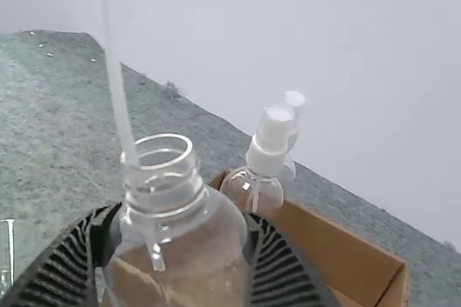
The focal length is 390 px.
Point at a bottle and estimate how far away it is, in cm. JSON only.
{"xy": [177, 254], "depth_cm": 10.2}
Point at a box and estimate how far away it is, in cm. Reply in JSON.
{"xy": [367, 278], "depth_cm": 31.0}
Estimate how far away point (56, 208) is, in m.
0.331
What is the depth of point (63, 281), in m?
0.090
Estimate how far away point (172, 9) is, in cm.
61.2
